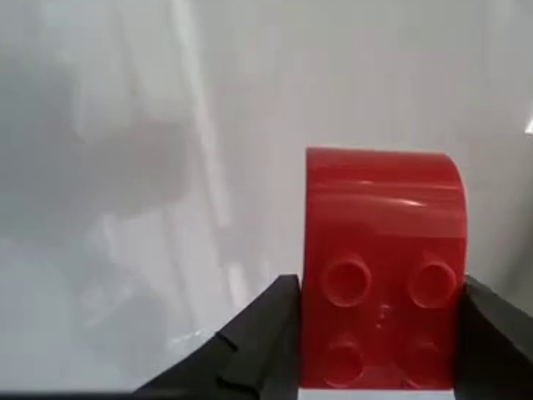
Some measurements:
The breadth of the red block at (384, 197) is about 3 centimetres.
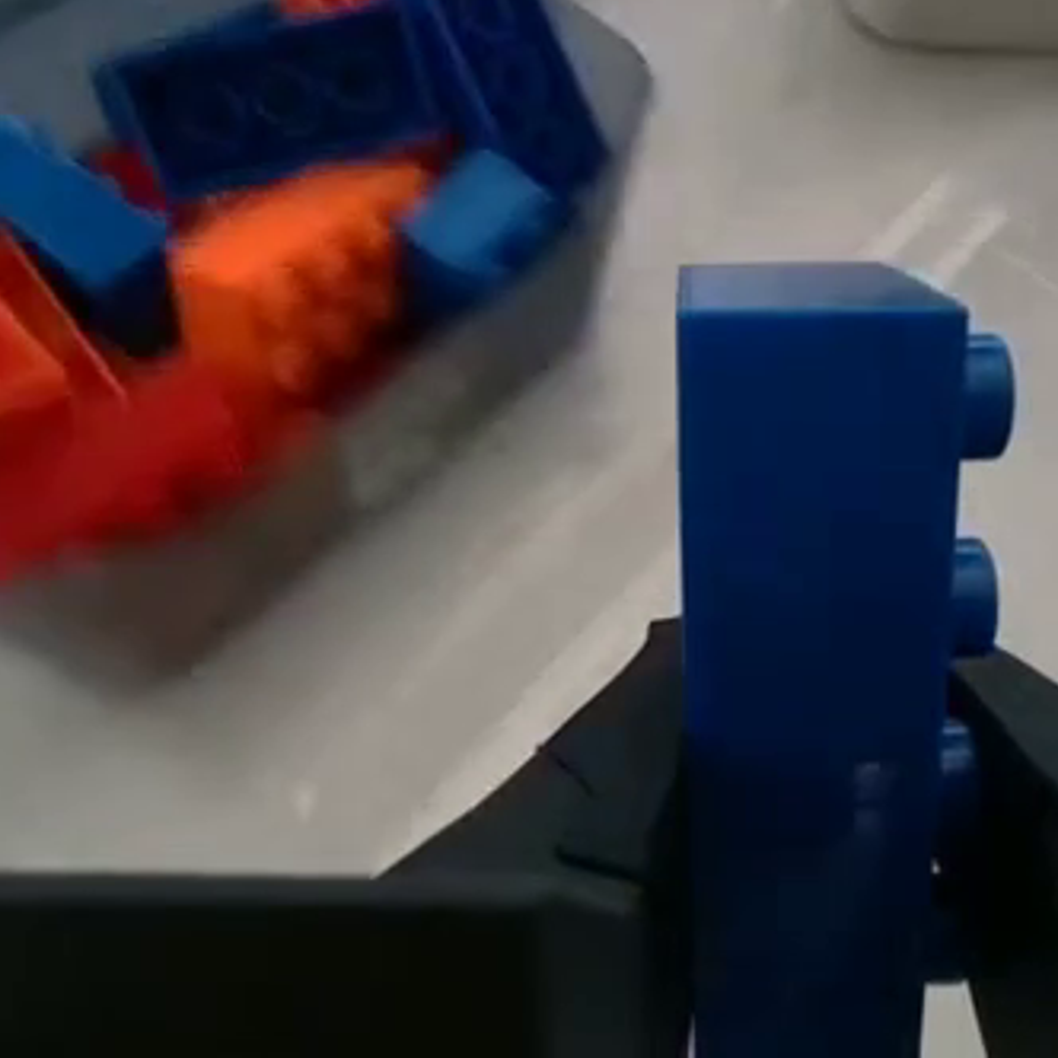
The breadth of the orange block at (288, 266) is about 4 centimetres.
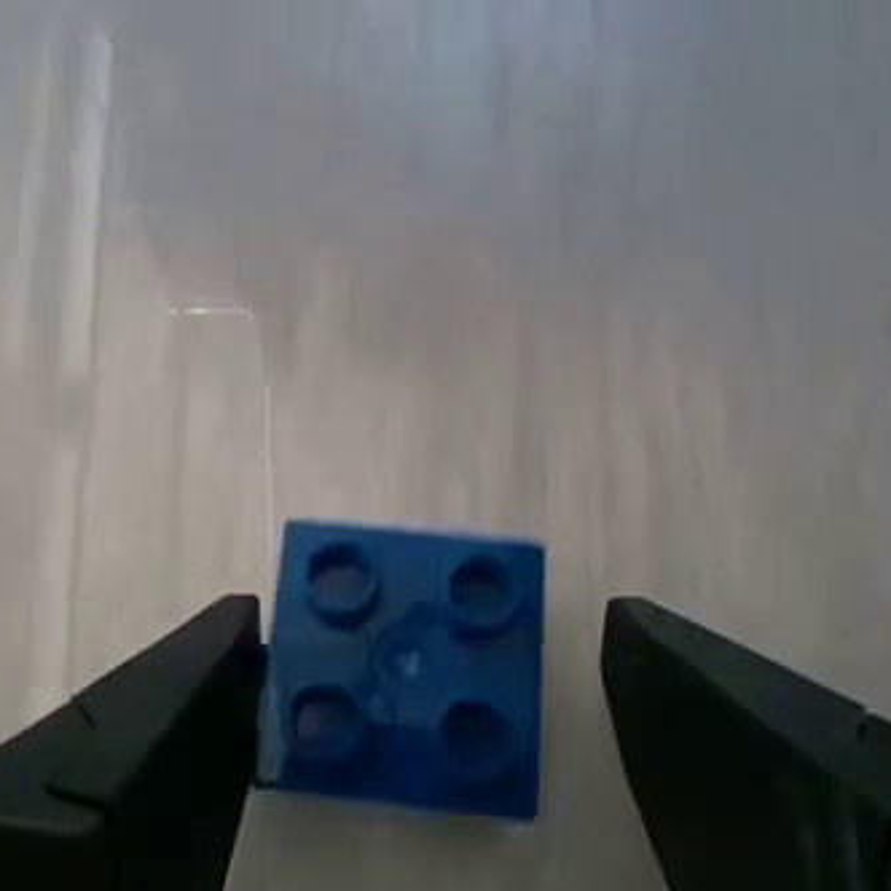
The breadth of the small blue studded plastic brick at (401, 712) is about 3 centimetres.
